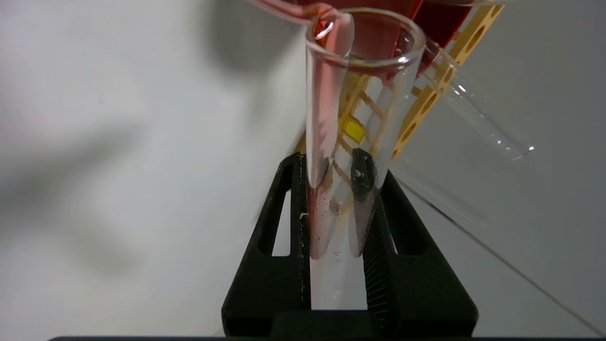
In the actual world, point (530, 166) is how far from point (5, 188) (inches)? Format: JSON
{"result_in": 20.0}
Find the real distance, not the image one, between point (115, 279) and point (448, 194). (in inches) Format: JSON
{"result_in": 17.0}
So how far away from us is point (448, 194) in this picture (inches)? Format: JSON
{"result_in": 18.4}
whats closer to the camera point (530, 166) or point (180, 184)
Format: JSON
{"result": "point (180, 184)"}
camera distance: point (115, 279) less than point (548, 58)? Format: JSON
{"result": true}
